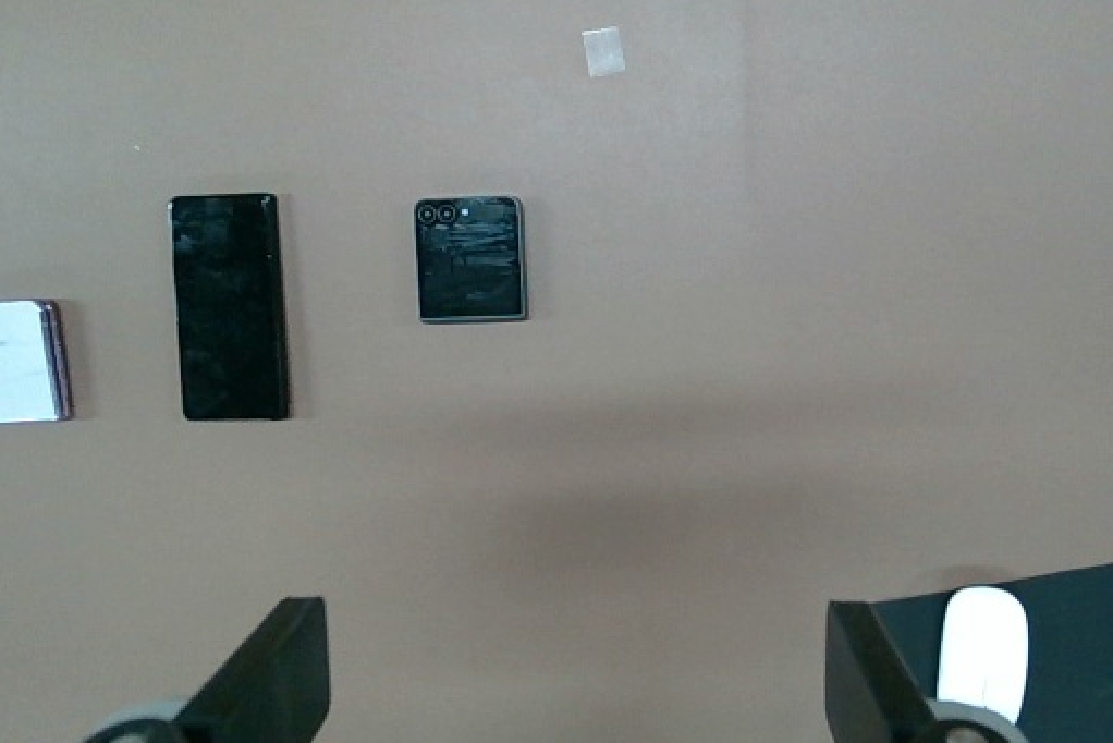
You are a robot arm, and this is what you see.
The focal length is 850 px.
* **the black phone near (x=225, y=238) est. width (mm):** 74
* **the black phone near (x=225, y=238) measured length (mm):** 156
* **the black phone near (x=225, y=238) camera depth (mm):** 576
